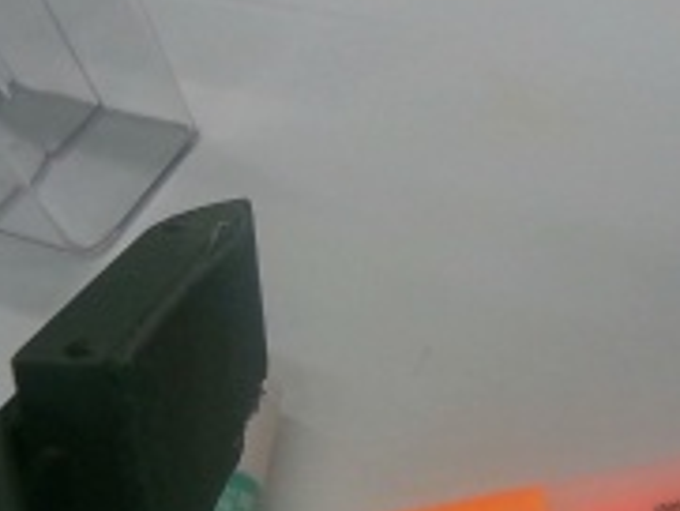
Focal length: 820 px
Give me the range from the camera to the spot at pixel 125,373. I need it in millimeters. The camera is 71 millimeters from the spot at pixel 125,373.
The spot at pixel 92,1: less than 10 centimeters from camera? No
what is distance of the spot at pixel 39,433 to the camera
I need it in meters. About 0.074 meters.
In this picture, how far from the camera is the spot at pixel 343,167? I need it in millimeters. Around 260 millimeters.
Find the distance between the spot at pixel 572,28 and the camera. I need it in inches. I'd say 11.2 inches.
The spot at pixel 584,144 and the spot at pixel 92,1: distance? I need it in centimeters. It's about 14.4 centimeters.
